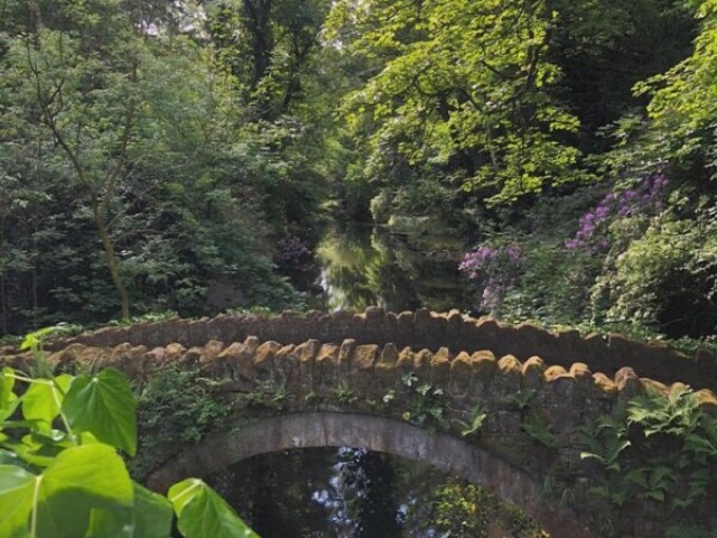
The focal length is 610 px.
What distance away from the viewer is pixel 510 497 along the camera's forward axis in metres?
3.96

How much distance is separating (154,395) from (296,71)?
17114 mm

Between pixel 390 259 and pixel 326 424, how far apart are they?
700 inches

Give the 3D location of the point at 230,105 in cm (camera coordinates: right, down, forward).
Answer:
(-258, -328, 1233)

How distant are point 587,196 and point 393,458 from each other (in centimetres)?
641

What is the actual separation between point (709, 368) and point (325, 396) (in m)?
3.35

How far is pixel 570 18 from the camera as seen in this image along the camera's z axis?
9.53 metres

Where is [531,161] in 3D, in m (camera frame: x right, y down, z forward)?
(2.25, -1.39, 7.95)

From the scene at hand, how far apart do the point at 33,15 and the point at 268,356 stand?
7742mm

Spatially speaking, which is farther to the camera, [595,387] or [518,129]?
[518,129]

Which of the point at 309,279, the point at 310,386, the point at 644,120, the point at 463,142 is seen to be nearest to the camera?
the point at 310,386

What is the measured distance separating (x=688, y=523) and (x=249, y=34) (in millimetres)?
19157

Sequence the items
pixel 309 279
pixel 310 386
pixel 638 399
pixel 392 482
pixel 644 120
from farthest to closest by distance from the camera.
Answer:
pixel 309 279 > pixel 644 120 > pixel 392 482 > pixel 310 386 > pixel 638 399

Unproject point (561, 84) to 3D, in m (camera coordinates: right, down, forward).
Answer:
(4.53, -4.11, 13.64)

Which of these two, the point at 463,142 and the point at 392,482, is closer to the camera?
the point at 392,482

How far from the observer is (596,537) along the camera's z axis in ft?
12.2

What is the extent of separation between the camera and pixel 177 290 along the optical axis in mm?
9562

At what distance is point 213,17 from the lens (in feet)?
60.8

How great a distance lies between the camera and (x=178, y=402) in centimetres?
443

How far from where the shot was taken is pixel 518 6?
7.60m

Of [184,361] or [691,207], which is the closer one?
[184,361]

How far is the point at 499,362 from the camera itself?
4.01 metres

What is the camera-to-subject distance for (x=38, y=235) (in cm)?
830
